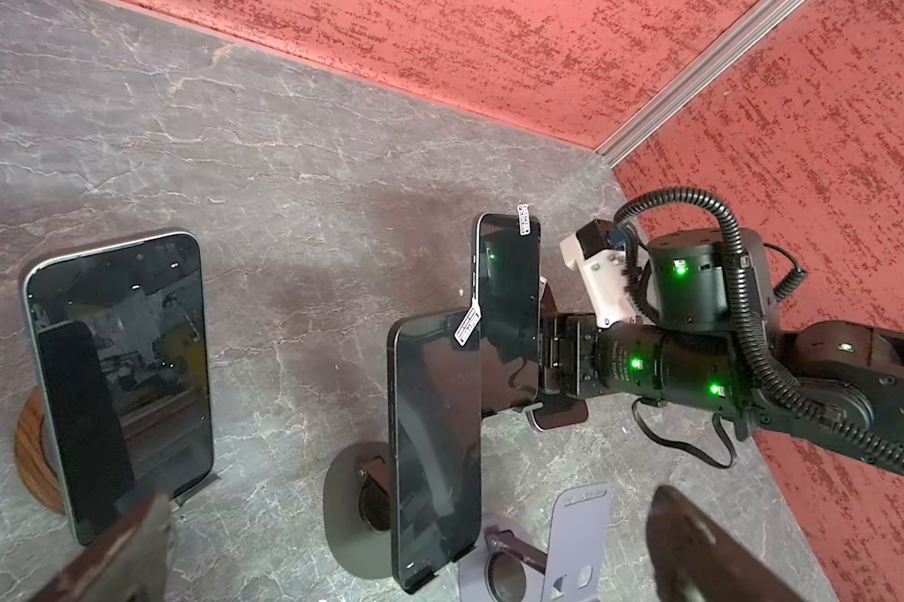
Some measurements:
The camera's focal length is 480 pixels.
What is the current distance between the fingertips and the dark phone at (432, 366) in inches? Tell me briefly. -> Roughly 7.4 in.
The black-lipped stand at (522, 584) sits on which side of the fingers, left or right? Tell me briefly. -> My answer: right.
How far is the round-footed stand at (357, 514) displaced sideways from the gripper fingers in inches? Tell me briefly. -> 1.4 in left or so.
Along the approach axis only, how far from the fingertips to the round-footed stand at (357, 514) in inches? Tell me briefly. -> Close to 6.3 in.
Would moving the gripper 10 in in its pointing direction leave it still before the black-lipped stand at (522, 584)? -> no
How far above or below the gripper's pointing line is the black-lipped stand at (522, 584) in the wrist camera image in inches? Tell me briefly. -> Nudge it 11.8 in down.
